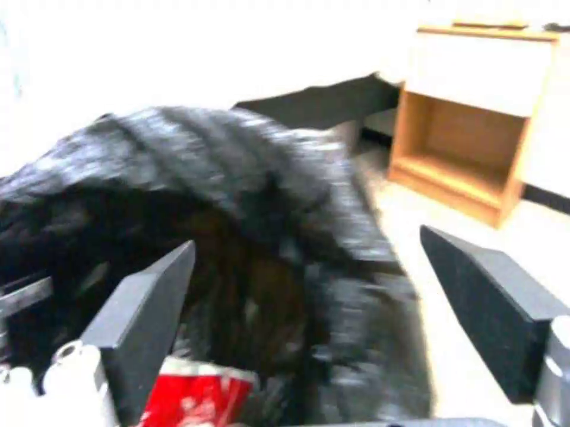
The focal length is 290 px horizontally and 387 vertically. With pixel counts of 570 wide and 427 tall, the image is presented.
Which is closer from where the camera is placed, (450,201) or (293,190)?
(293,190)

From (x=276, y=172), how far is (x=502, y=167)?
1.26m

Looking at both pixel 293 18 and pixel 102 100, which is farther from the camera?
pixel 293 18

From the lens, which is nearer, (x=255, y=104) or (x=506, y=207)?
(x=255, y=104)

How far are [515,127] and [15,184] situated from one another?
1.36 m

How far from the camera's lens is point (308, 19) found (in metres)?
0.69

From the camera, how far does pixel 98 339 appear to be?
0.08 m

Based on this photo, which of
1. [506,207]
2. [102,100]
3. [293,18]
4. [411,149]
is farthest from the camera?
[411,149]

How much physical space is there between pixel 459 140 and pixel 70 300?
135.4 cm

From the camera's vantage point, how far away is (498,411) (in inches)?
19.28

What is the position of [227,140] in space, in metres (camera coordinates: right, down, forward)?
(-0.034, -0.031, 0.173)

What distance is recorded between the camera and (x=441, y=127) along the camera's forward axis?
125.1 cm

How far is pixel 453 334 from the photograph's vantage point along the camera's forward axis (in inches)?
23.84

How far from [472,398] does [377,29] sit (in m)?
0.74

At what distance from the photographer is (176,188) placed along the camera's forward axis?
175 millimetres

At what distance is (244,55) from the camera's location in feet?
1.92

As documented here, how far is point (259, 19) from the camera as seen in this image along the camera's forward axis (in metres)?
0.60

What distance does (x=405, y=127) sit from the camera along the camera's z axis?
3.714 feet

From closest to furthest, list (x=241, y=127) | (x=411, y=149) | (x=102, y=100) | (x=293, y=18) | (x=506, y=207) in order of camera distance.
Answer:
(x=241, y=127)
(x=102, y=100)
(x=293, y=18)
(x=506, y=207)
(x=411, y=149)

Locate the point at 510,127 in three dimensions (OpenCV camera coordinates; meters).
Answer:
(0.832, -0.229, 1.073)

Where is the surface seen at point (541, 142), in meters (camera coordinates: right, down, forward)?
(0.935, -0.186, 1.059)

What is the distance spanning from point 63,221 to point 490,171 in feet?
4.26

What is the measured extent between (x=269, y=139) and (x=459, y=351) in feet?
1.93
